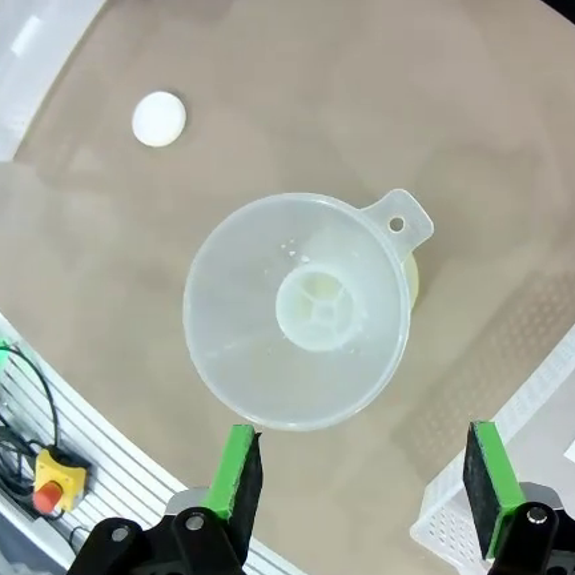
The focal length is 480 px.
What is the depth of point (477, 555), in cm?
39.0
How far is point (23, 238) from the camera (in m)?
0.459
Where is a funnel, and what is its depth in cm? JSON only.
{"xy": [300, 312], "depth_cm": 25.1}
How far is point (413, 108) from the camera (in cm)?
37.7
